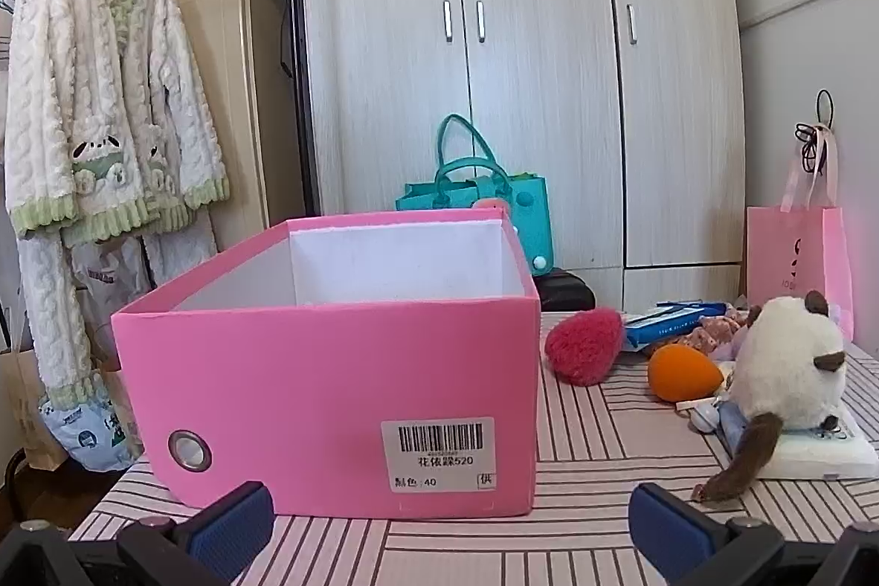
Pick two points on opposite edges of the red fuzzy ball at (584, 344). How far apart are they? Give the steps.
Real size ≈ 5.5 cm
Endpoints: (578, 313), (594, 385)
Size in the image = √((594 - 578)² + (385 - 313)²) = 74 px
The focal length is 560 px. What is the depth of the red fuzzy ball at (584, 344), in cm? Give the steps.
Distance = focal length × real size / size in the image = 560 × 5.5 / 74 = 41.6 cm
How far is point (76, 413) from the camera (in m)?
1.105
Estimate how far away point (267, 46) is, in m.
1.236
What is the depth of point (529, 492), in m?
0.254
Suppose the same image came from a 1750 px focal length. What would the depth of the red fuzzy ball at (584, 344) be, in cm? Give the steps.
Distance = focal length × real size / size in the image = 1750 × 5.5 / 74 = 130.1 cm
